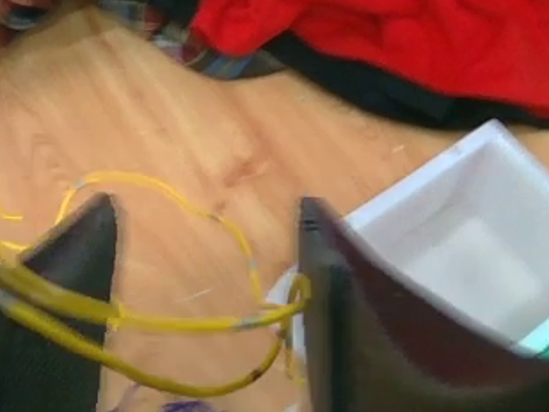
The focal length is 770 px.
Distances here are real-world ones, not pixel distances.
point [381, 283] to point [144, 272] dist:
42 centimetres.
est. distance point [166, 174] to point [370, 302]:
46 centimetres.
range to point [381, 283]:
10 centimetres.
est. distance point [192, 245] to point [183, 405]:
12 centimetres.
point [370, 302] range from camera:
9 centimetres.
